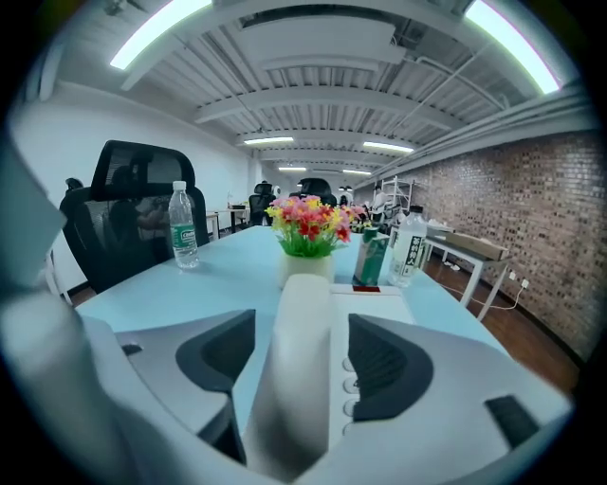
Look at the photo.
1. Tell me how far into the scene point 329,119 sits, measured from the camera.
2.740 metres
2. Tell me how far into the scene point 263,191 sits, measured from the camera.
2.411 metres
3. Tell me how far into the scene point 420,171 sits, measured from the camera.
3.370 metres
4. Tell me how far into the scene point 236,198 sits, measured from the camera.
4.095 metres
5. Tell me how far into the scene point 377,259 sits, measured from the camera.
0.266 metres
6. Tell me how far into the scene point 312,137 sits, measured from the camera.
3.312 metres
